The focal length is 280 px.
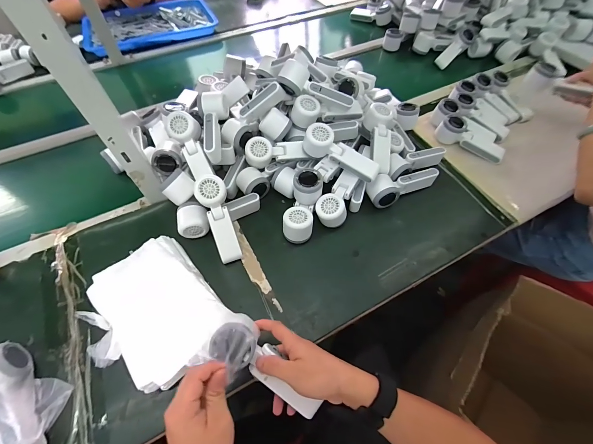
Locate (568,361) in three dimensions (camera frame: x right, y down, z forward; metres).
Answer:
(0.807, 0.414, 0.816)

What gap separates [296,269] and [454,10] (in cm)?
99.3

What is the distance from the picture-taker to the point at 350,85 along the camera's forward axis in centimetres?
65.4

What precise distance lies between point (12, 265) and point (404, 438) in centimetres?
73.5

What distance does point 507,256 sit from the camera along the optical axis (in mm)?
796

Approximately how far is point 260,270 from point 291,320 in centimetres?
11.1

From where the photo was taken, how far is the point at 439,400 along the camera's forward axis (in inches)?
22.91

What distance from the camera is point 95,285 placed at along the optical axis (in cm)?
46.5

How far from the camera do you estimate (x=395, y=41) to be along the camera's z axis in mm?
953

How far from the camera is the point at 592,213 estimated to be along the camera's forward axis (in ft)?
2.008

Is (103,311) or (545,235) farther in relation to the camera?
(545,235)

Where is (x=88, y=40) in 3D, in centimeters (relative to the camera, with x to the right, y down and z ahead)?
(-74.8, -65.3, 99.2)

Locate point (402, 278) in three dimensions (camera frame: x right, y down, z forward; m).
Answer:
(0.198, 0.106, 0.515)

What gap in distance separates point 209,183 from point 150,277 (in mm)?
193

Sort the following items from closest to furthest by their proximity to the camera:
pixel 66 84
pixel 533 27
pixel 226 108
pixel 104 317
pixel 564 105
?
pixel 66 84 → pixel 104 317 → pixel 226 108 → pixel 564 105 → pixel 533 27

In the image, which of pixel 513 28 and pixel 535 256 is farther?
pixel 513 28

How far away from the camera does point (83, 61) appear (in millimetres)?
383

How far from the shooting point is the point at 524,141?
0.714 meters

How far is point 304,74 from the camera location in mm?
576

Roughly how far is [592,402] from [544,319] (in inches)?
9.34

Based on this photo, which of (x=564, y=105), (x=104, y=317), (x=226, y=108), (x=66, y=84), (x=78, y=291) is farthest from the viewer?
(x=564, y=105)

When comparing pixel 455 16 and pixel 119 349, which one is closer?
pixel 119 349

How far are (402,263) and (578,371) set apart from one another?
0.749m
